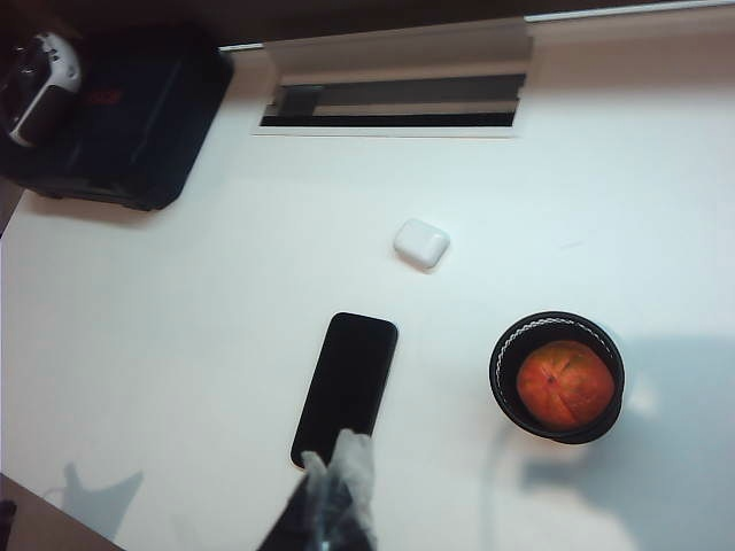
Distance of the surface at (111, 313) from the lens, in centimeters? Approx. 75.0 cm
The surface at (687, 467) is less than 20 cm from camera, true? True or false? False
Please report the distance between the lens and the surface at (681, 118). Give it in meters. Approx. 0.503 m
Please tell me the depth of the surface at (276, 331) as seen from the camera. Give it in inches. Approx. 24.2 in
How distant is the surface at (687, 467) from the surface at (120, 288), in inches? Approx. 28.3 in
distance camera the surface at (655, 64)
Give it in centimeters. Approx. 53.5 cm
